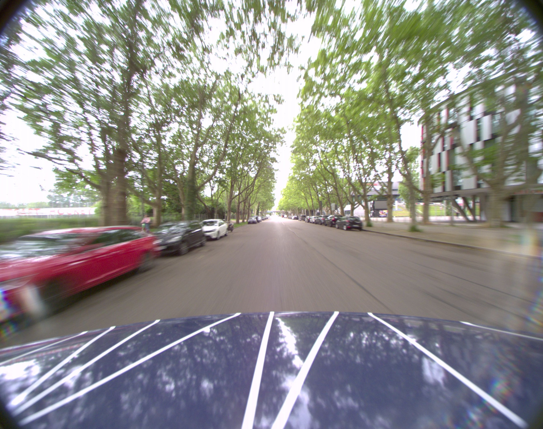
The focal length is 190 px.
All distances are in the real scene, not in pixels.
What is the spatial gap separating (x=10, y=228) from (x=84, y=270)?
1558 cm

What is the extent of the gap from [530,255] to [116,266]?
47.8ft

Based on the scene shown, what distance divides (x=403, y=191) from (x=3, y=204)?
265 ft

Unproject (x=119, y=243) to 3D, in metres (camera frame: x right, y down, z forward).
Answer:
(-4.07, 0.70, 5.06)

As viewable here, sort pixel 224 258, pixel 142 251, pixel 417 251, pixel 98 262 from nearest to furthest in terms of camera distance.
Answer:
pixel 98 262 → pixel 142 251 → pixel 224 258 → pixel 417 251

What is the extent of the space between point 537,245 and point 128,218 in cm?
1827

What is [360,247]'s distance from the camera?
10.1 meters

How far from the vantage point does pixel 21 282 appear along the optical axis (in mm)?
2914

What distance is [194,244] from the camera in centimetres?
937

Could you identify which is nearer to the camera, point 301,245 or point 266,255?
point 266,255

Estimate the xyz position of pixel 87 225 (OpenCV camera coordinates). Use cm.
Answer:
(-1689, 86, 1743)

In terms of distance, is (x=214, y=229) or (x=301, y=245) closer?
(x=301, y=245)

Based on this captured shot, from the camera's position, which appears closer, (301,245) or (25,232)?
(301,245)

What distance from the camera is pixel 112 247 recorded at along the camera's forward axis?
4698 mm

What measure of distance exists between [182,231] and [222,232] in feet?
12.6

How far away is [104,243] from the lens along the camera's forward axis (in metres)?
4.64

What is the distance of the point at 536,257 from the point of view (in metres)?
7.23

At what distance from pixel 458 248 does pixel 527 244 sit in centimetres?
218

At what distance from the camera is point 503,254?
8.05 metres

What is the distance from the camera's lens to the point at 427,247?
1043 centimetres

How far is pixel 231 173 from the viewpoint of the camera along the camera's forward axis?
84.9 ft

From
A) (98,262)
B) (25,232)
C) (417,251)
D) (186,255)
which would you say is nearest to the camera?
(98,262)

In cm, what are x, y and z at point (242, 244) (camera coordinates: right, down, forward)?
(-175, 167, 1124)
